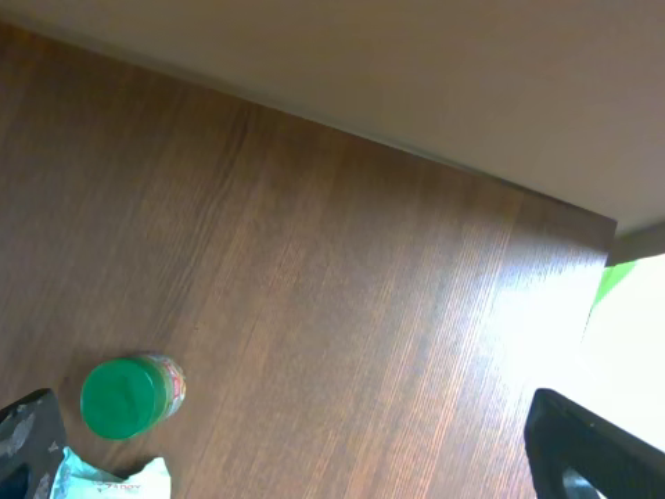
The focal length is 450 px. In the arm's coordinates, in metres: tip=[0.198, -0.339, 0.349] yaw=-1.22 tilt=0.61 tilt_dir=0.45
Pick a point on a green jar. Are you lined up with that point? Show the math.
Green jar: pixel (133, 386)
Going straight down, the gripper lands at: (325, 345)
Offset right in the image ≈ -0.157 m
Offset up in the image ≈ -0.031 m
Image right, in the arm's axes = (cos(yaw), sin(yaw)) = (cos(-1.22), sin(-1.22)) = (0.344, -0.939)
Image up, in the arm's axes = (-sin(yaw), cos(yaw)) = (0.939, 0.344)
Move = offset right × image right + offset up × image up = -0.157 × (0.344, -0.939) + (-0.031) × (0.939, 0.344) = (-0.083, 0.137) m
Target = tip + move = (0.198, -0.339) + (-0.083, 0.137) = (0.115, -0.202) m
Length of the move = √((-0.083)² + 0.137²) = 0.160 m
Lined up (within 0.02 m)? 0.160 ≥ 0.02, so no
